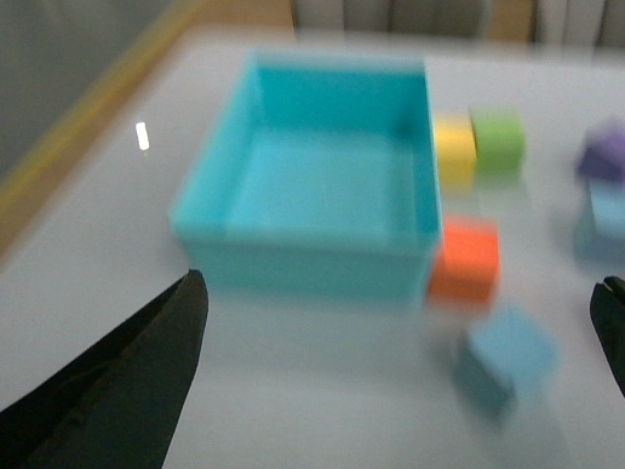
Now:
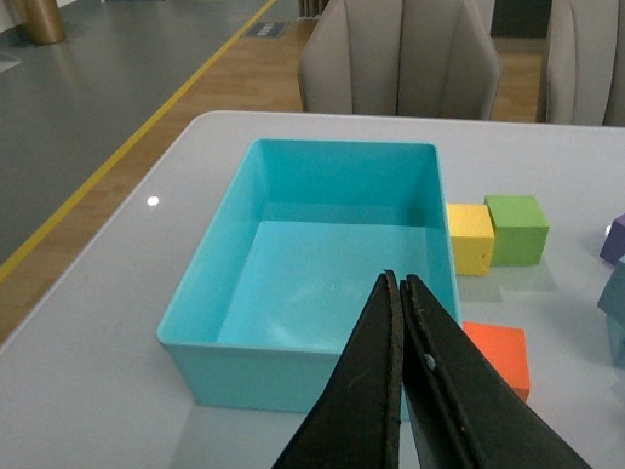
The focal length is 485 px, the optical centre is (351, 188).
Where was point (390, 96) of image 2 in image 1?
[382, 24]
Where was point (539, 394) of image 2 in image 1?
[507, 281]
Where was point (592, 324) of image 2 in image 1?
[561, 225]
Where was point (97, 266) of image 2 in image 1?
[102, 172]
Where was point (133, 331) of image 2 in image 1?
[141, 227]
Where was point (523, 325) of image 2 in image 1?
[499, 225]
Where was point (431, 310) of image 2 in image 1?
on the gripper
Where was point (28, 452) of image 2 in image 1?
[54, 322]
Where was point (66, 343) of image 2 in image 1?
[78, 237]
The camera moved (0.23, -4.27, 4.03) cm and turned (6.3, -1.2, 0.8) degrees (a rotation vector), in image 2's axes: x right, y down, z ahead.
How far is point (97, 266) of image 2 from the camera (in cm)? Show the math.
In image 1: (102, 172)
Lens distortion: small
Without the rotation = (102, 172) rotated by (-6.3, 1.2, -0.8) degrees = (114, 229)
Shift in y = 229 − 266 = -37 px
Pixels from centre = 229 − 188 = 41 px
Depth = (focal length × move down − pixels from centre × move ahead) ÷ shift = (485 × (-4.27) − 41 × 4.03) ÷ (-37) = (-2070.95 − 165.23) ÷ (-37) = -2236.18 ÷ (-37) = 60.4 cm
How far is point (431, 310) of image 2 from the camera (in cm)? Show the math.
In image 1: it moves with the camera, so can't triangulate
Estimated depth ≈ 8.4 cm
